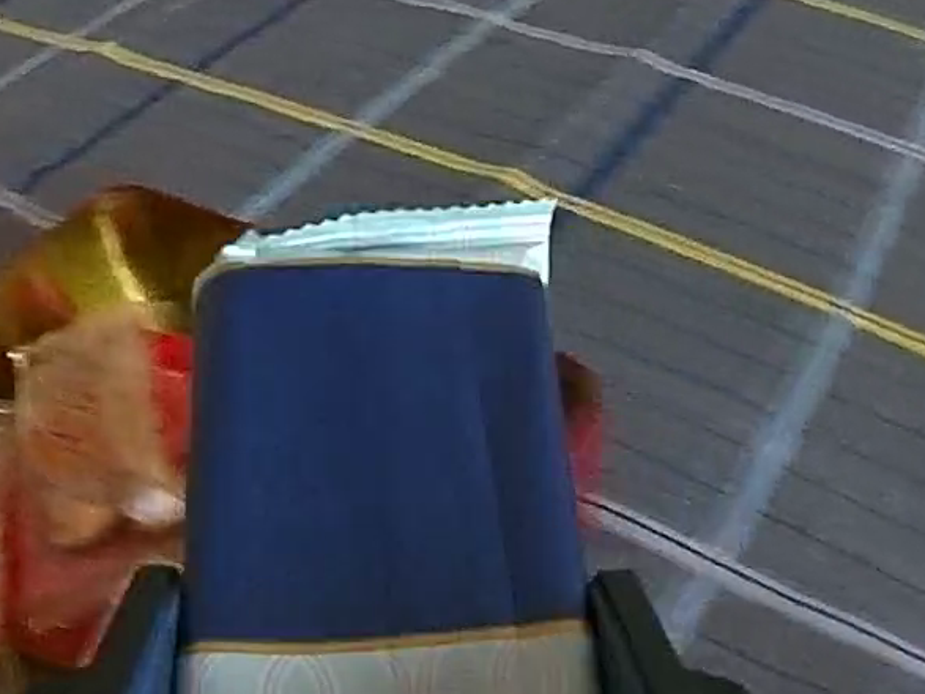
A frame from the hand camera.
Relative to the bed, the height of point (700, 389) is 0.0 centimeters.
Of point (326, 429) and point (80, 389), point (80, 389) is lower.
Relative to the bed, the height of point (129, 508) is 3.3 centimeters.
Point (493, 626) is 11.7 centimeters above the bed.
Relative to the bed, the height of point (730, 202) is 0.0 centimeters.
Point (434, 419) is 12.1 centimeters above the bed.
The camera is 21.8 centimeters above the bed.
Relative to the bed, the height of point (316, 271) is 12.8 centimeters.
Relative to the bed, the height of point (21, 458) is 3.1 centimeters.
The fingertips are 10.1 centimeters off the bed.
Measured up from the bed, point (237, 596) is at 12.2 centimeters.
